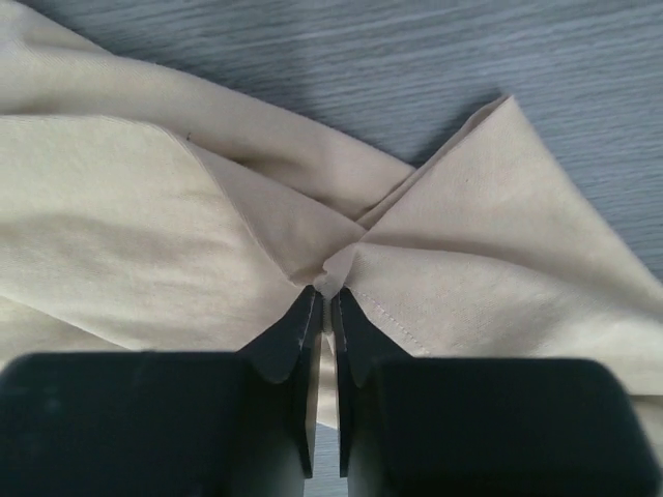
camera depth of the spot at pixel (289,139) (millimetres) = 142
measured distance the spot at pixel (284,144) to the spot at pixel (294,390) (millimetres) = 92
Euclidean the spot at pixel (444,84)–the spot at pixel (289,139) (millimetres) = 58
